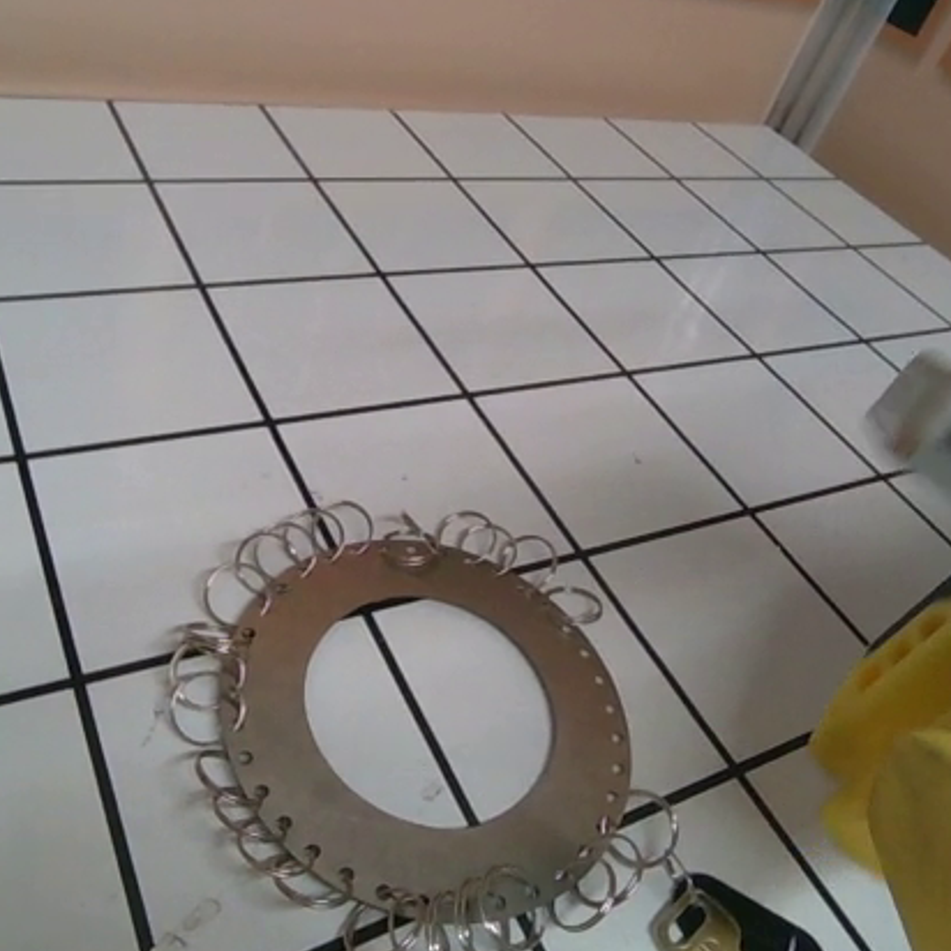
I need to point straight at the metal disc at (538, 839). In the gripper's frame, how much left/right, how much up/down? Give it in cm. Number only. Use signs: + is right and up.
(3.8, -16.1)

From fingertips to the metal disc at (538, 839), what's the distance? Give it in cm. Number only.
20.9

